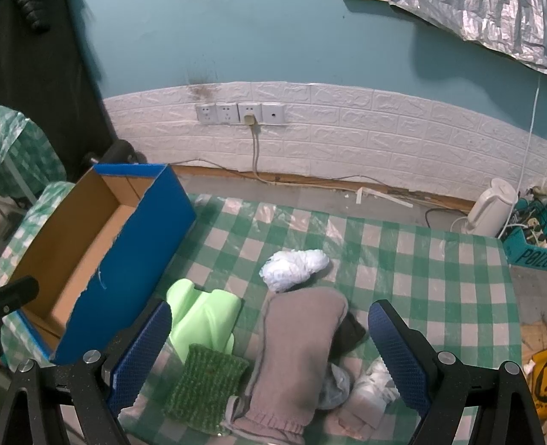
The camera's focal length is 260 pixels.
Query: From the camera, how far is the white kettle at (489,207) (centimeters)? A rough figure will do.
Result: 64 cm
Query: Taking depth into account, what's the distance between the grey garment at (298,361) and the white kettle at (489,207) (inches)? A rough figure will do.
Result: 32 in
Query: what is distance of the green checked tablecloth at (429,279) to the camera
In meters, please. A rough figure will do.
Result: 0.35 m
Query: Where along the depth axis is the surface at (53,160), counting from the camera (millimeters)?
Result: 583 mm
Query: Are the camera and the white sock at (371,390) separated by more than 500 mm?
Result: no
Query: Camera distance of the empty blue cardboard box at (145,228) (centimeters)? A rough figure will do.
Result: 32 cm
